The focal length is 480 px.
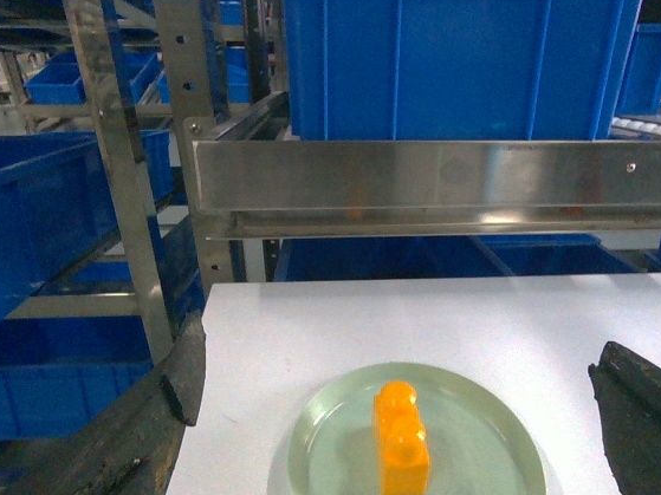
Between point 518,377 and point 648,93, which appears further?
point 648,93

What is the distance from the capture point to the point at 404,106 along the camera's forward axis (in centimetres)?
45.5

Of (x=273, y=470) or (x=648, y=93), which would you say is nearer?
(x=273, y=470)

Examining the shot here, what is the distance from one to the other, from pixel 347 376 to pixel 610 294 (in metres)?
0.347

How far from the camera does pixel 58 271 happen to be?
72.2 cm

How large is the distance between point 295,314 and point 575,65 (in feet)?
1.224

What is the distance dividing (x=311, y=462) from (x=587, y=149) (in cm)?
39.2

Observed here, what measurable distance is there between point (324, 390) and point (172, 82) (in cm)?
39.0

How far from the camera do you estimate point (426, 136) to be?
46.7cm

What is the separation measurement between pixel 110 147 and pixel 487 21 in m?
0.433

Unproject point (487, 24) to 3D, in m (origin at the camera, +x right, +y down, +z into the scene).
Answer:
(0.142, -0.203, 0.427)

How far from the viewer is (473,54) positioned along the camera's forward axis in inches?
17.22

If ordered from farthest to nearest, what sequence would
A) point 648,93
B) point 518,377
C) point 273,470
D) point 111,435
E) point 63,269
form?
point 648,93 > point 63,269 > point 518,377 > point 273,470 > point 111,435

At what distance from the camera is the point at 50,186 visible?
27.39 inches

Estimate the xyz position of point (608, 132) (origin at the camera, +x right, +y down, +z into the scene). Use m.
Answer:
(0.283, -0.118, 0.471)

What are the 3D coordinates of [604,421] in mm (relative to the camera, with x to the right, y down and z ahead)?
(58, 37, 96)

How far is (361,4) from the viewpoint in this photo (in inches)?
16.58

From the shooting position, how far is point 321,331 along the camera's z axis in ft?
1.611

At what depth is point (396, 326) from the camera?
0.494 m

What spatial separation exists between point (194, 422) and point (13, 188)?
63.9 cm

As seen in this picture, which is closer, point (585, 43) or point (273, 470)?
point (273, 470)

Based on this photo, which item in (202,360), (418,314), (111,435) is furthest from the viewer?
(418,314)

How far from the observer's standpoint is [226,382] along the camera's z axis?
0.432m
